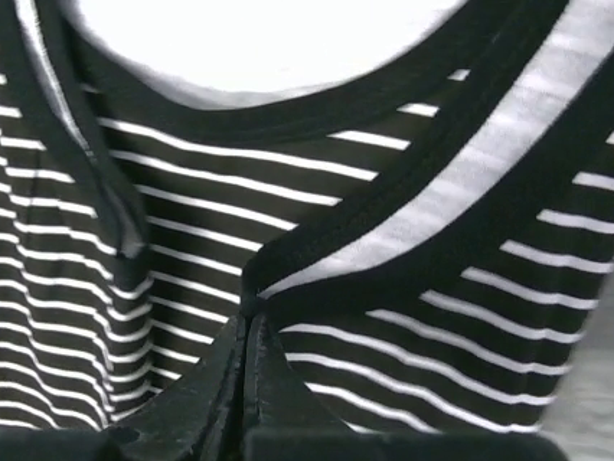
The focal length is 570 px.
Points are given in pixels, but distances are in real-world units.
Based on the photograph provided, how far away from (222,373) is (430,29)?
0.310ft

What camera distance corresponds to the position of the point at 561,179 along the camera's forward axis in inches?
5.41

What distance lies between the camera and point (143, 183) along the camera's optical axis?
0.565 ft

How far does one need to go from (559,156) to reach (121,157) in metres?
0.121

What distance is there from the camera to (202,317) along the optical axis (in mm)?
179

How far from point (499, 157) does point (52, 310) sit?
0.157m

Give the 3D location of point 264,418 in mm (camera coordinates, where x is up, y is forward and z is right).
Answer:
(-27, 81, -6)

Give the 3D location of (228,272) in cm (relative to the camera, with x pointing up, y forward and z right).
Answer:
(-1.3, 17.2, -2.4)

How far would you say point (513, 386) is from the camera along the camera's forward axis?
0.155 meters

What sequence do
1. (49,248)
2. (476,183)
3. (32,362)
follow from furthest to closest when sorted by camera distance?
(32,362) > (49,248) > (476,183)

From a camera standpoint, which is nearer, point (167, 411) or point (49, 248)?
point (167, 411)

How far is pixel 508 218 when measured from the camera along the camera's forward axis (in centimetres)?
14.4

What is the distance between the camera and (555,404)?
0.520 feet

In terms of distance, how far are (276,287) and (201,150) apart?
0.150 ft

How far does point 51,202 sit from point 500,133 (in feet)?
0.458

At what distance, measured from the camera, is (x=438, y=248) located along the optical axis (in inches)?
5.96

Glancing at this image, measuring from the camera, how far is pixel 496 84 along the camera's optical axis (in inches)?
5.33

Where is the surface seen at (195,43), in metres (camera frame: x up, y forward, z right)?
(0.052, 0.159, -0.031)

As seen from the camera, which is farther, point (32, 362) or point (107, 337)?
point (32, 362)

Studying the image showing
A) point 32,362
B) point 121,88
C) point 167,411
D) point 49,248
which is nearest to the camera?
point 167,411

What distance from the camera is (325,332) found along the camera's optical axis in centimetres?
16.9

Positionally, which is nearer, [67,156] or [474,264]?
[474,264]

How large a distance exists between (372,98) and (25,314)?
0.496ft
